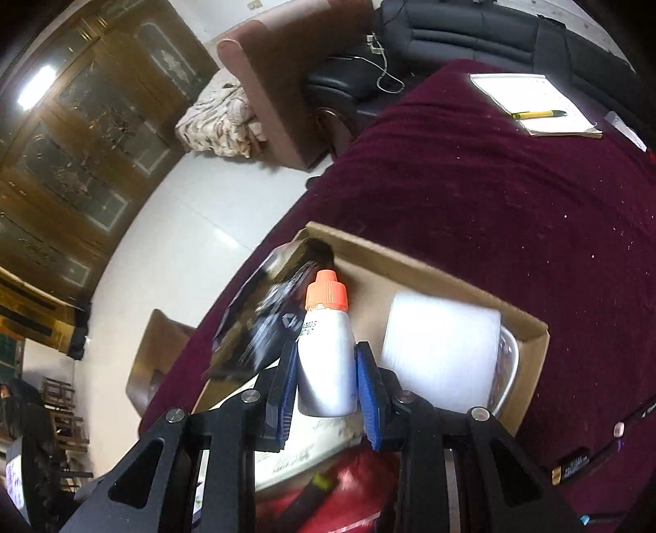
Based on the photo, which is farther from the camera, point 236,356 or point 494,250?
point 494,250

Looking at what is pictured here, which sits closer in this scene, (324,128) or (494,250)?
(494,250)

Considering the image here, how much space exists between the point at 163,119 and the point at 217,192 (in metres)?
1.453

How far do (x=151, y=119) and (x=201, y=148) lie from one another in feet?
3.117

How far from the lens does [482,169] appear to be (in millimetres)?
205

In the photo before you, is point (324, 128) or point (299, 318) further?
point (324, 128)

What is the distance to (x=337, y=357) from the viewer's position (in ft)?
0.335

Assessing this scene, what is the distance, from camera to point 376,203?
0.228m

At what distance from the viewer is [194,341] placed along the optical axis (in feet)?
0.776

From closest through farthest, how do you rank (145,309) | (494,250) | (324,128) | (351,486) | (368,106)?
(351,486), (494,250), (368,106), (324,128), (145,309)

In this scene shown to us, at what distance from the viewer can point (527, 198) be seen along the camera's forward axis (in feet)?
0.591

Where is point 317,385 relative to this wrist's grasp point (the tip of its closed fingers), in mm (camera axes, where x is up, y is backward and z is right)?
(-6, 31, -4)

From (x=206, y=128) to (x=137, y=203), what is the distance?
1370mm

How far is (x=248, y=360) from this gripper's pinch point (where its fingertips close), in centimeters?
6.1

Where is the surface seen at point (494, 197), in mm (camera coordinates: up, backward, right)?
(82, -193, 163)

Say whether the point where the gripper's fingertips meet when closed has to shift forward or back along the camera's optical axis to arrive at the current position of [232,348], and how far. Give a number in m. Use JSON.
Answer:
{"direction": "forward", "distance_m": 0.026}

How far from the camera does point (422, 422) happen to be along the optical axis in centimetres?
6.4

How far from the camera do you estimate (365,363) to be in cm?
9.9

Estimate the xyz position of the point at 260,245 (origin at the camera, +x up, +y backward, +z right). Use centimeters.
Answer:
(3.8, -25.3, -6.7)

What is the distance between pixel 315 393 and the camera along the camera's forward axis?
98 millimetres

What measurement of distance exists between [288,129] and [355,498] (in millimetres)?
1314

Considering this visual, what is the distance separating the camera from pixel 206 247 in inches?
57.73

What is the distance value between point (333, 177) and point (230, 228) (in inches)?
52.84

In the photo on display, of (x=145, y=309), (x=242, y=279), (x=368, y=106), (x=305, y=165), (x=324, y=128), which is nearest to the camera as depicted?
(x=242, y=279)

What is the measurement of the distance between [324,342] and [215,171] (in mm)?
2108

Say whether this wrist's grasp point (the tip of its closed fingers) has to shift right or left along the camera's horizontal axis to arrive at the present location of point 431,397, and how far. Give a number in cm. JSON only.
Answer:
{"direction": "right", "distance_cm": 5.5}

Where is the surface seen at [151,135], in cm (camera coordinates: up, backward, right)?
(157.3, -185.5, -184.6)
